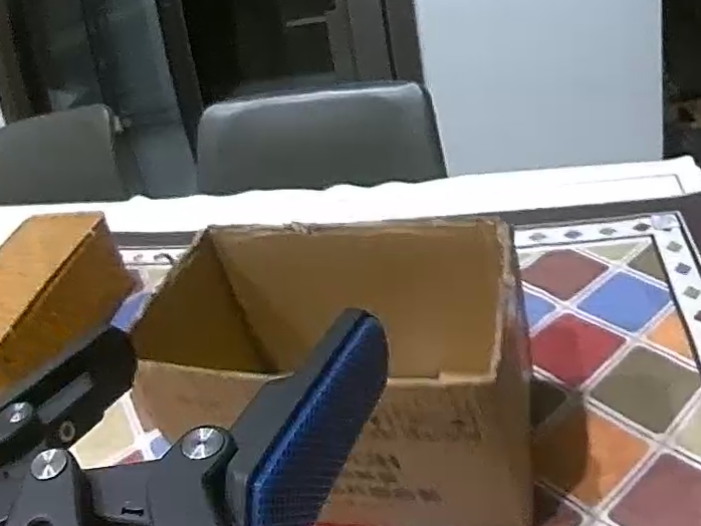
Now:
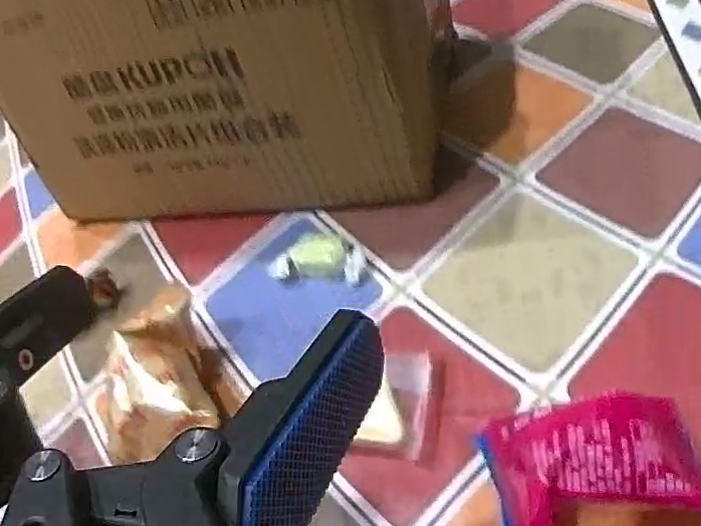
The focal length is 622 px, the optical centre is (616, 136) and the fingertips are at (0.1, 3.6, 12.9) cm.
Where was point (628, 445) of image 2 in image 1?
out of view
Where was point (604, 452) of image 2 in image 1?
out of view
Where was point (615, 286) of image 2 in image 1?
out of view
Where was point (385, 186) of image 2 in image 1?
out of view
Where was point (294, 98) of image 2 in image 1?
[439, 483]
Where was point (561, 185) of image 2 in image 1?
[627, 522]
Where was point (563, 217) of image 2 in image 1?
out of view
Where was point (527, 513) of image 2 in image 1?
out of view
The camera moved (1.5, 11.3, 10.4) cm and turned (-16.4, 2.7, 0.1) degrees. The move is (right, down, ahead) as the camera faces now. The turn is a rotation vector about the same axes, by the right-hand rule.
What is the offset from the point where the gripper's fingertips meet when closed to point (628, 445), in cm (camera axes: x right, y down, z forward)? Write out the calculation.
In image 1: out of view, so can't triangulate
Estimated depth ~ 15.3 cm
Right of the camera ~ 0.3 cm
Down from the camera ~ 8.4 cm
From the fingertips = (right, down, depth) - fingertips = (0.3, 8.4, 15.3) - (0.1, 3.6, 12.9) = (0.2, 4.8, 2.4) cm
If I closed now, would that point be between the fingertips? no
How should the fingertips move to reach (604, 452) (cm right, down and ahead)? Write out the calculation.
In image 1: out of view, so can't triangulate
Estimated depth ~ 15.1 cm
Right of the camera ~ -0.3 cm
Down from the camera ~ 8.5 cm
From the fingertips = (right, down, depth) - fingertips = (-0.3, 8.5, 15.1) - (0.1, 3.6, 12.9) = (-0.4, 4.9, 2.2) cm
If I closed now, would that point be between the fingertips? no
